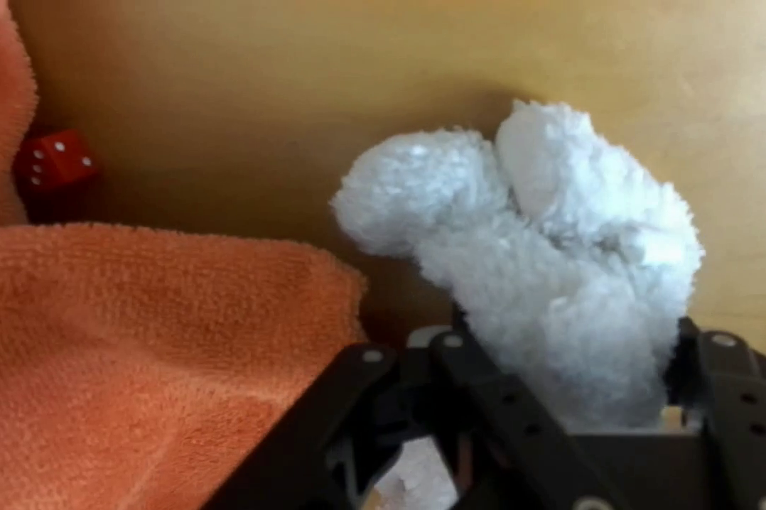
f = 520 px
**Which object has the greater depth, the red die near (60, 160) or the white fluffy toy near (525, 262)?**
the red die

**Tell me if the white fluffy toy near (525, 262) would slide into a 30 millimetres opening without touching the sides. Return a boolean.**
false

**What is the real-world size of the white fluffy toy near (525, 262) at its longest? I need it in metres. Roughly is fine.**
about 0.09 metres

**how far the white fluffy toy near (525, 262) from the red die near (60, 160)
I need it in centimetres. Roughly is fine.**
about 15 centimetres

